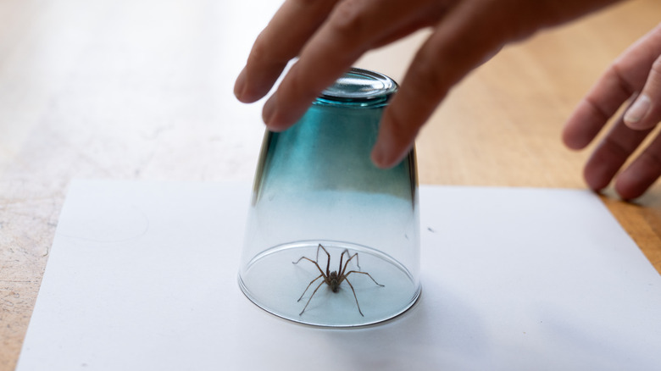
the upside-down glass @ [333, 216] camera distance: 19.4in
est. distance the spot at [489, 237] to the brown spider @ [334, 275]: 4.4in
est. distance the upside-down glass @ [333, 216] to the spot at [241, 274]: 2.1in
